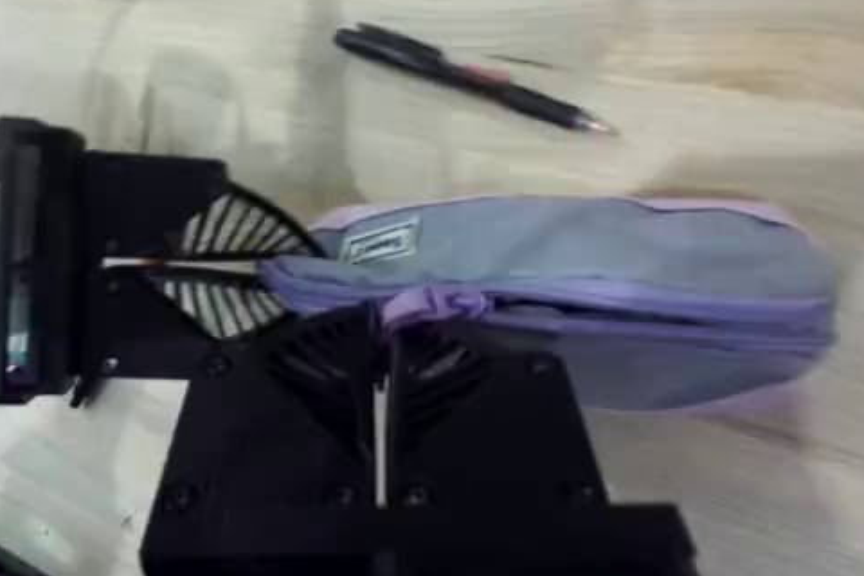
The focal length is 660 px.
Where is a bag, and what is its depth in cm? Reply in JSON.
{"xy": [672, 290], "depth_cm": 21.3}
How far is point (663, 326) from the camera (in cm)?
21.4
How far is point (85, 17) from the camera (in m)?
0.410
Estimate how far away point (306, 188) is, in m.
0.353
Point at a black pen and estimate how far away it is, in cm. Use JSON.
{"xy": [375, 44], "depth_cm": 32.4}
